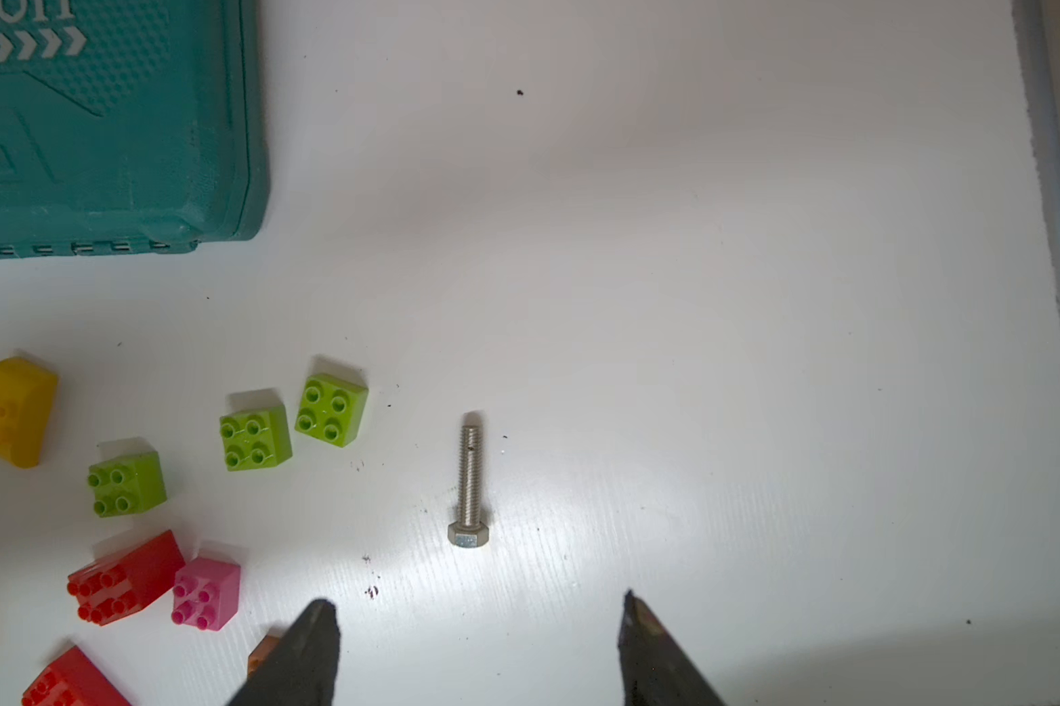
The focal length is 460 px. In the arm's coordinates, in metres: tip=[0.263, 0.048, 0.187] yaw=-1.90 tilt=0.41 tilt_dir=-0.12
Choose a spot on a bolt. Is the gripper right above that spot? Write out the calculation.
Bolt: pixel (469, 487)
Going straight down, the gripper lands at: (503, 443)
Error right in the image ~ -0.021 m
Error up in the image ~ -0.023 m
Image right, in the arm's axes = (cos(yaw), sin(yaw)) = (cos(-1.90), sin(-1.90)) = (-0.323, -0.946)
Image up, in the arm's axes = (-sin(yaw), cos(yaw)) = (0.946, -0.323)
Move = error right * image right + error up * image up = -0.021 * (-0.323, -0.946) + (-0.023) * (0.946, -0.323) = (-0.015, 0.027) m
New position = tip + move = (0.263, 0.048) + (-0.015, 0.027) = (0.248, 0.075) m
Length of the move = sqrt((-0.015)**2 + 0.027**2) = 0.031 m
Lined up (within 0.02 m)? 0.031 >= 0.02, so no
